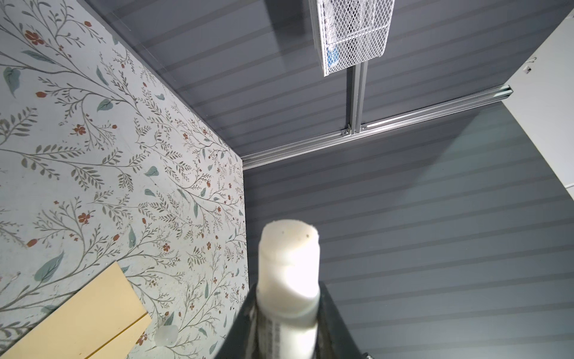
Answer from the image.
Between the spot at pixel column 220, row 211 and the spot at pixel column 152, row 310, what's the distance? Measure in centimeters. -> 27.3
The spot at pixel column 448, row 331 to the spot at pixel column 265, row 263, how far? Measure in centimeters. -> 69.2
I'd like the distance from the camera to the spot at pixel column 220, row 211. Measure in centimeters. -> 57.0
